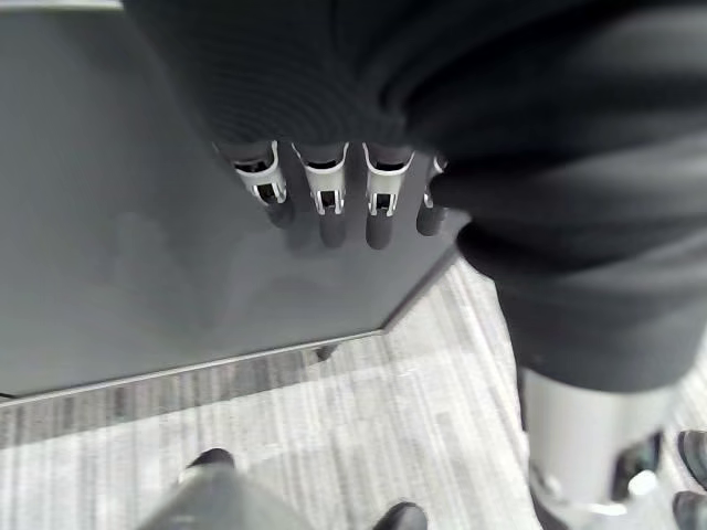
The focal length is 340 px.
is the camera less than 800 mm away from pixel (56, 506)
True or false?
true

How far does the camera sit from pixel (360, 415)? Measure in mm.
597

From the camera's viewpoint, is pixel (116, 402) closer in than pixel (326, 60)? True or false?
false

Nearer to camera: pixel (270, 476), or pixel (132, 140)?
pixel (132, 140)

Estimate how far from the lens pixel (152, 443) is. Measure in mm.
515

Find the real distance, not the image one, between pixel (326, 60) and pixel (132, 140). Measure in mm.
108

